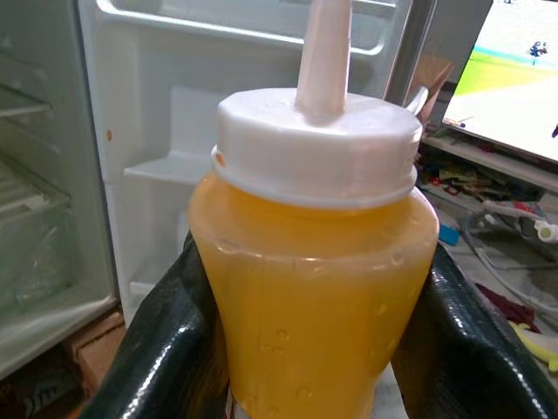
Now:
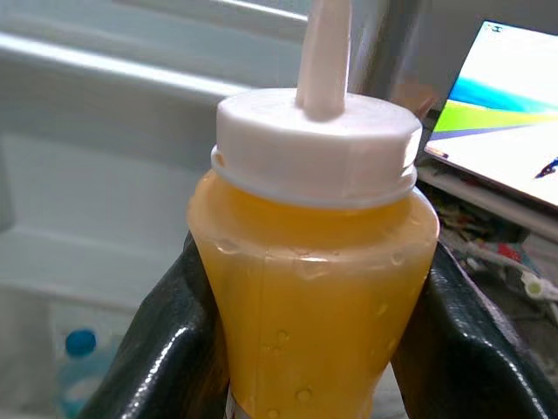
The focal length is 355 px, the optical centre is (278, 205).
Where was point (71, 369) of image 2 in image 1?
hidden
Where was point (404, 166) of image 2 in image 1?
on the gripper
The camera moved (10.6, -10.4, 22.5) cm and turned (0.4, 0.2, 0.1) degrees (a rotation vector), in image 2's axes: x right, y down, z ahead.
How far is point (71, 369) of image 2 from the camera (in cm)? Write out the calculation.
Same point in image 1: hidden, so can't triangulate
Depth ~ 36.8 cm
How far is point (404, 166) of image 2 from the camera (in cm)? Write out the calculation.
Same point in image 1: it moves with the camera, so can't triangulate
Depth ~ 6.2 cm
